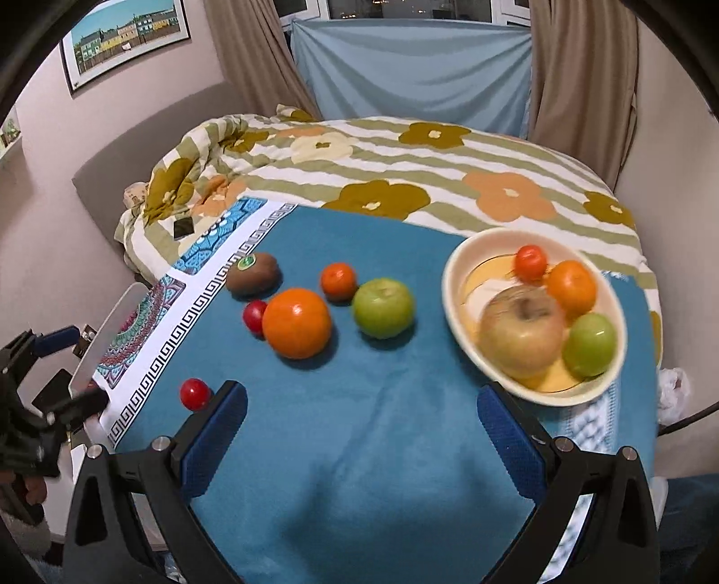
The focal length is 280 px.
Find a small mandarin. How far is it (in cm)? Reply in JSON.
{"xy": [339, 280], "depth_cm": 25.9}
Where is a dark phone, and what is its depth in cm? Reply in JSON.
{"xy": [182, 229], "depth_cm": 76.6}
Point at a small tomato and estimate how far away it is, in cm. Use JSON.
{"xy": [531, 263], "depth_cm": 23.8}
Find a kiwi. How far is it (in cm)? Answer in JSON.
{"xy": [254, 280], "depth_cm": 27.5}
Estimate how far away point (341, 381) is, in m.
0.23
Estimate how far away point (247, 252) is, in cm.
34.5
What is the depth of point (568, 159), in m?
0.79
